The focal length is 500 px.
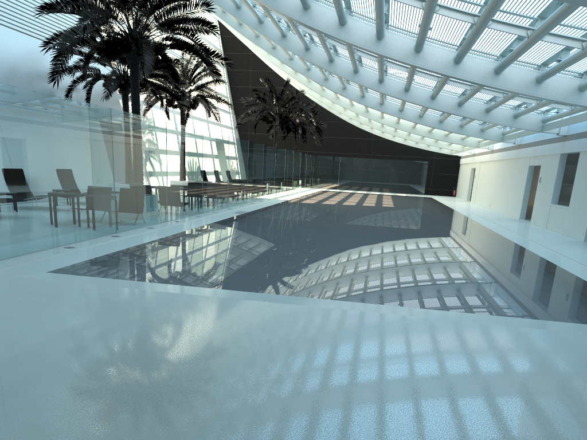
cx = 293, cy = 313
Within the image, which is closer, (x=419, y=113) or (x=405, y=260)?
(x=405, y=260)

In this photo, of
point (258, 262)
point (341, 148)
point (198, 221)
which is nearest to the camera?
point (258, 262)

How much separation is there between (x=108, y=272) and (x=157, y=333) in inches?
124

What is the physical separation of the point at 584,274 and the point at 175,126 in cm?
1080

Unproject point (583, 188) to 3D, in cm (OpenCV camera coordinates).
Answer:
(885, -379, 1526)

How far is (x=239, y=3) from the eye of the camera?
17.5 metres

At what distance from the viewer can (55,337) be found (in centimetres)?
474

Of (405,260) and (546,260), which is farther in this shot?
(546,260)

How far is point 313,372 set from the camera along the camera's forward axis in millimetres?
4268

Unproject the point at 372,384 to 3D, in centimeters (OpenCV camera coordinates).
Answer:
(65, 58, 409)

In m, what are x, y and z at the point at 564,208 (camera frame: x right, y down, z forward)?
(9.05, -3.47, 16.67)

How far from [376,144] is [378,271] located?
35.6 metres

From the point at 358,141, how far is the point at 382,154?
2226mm

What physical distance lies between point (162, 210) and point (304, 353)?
10135mm

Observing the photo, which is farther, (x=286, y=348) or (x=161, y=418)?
(x=286, y=348)

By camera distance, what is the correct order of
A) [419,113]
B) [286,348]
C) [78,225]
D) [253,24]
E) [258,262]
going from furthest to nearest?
[419,113]
[253,24]
[78,225]
[258,262]
[286,348]

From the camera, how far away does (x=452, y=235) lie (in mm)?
14897

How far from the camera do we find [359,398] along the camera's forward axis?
12.5 feet

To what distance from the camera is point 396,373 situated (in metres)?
4.33

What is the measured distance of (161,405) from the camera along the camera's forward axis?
3.54m

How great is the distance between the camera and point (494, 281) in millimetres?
8691

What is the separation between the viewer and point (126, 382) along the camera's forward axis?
12.7 feet

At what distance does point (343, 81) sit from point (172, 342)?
20218mm
